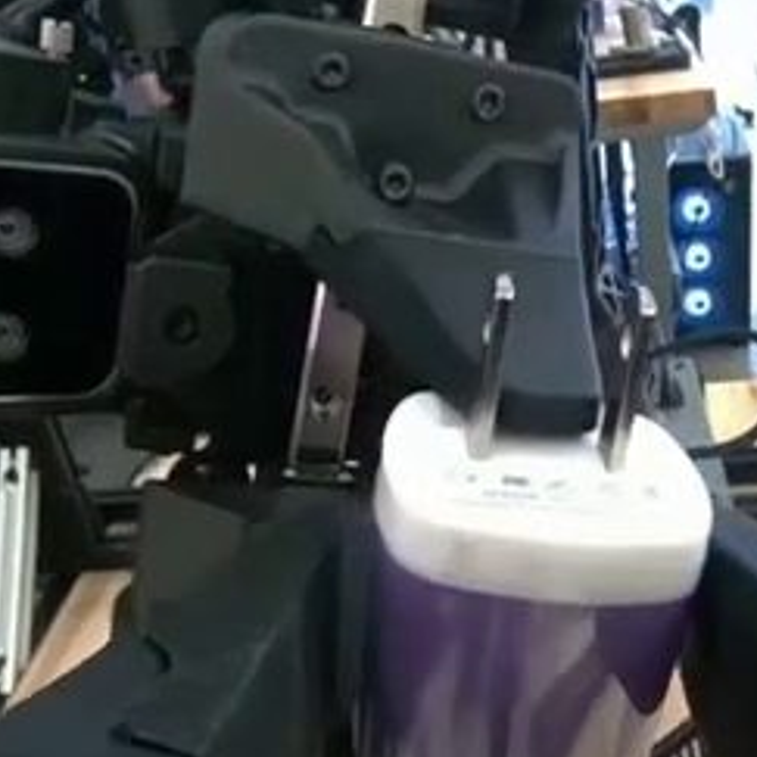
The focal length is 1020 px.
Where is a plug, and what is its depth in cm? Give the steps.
Pixel: (531, 602)
Opposite edges: (377, 545), (696, 580)
Apparent span = sqrt((696 - 377)^2 + (580 - 545)^2) = 321 px
Physical span ≈ 2.9 cm
Depth = focal length * physical span / apparent span = 1020 * 2.9 / 321 = 9.2 cm
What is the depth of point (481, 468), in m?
0.096
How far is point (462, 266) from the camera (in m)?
0.126
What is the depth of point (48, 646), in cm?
65.1
